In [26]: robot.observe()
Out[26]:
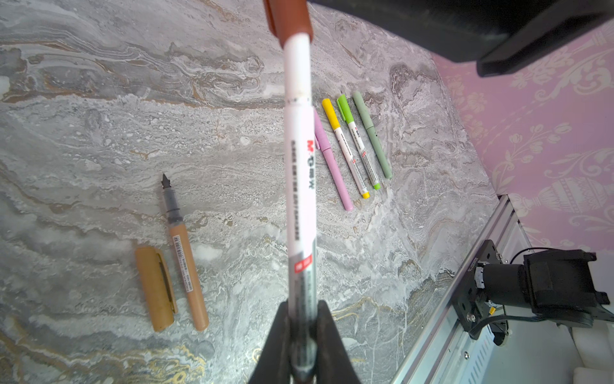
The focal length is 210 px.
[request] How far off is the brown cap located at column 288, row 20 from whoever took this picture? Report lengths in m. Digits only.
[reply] 0.064
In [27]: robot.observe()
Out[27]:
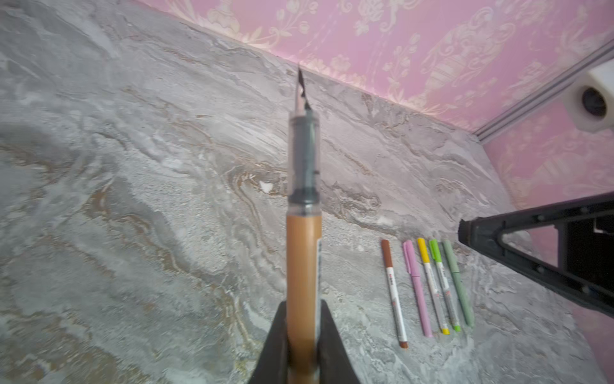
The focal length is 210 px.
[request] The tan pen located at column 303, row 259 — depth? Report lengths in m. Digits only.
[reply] 0.069
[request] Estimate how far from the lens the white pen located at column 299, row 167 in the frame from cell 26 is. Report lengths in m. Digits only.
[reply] 0.070
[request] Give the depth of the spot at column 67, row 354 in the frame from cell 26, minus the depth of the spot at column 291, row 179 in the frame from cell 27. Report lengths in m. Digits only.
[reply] 0.069
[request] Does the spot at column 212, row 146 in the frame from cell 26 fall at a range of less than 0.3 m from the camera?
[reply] yes
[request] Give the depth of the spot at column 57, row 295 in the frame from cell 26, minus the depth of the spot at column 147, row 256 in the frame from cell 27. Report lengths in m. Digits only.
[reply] -0.094
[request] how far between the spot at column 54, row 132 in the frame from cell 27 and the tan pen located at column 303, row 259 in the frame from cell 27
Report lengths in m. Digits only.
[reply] 0.356
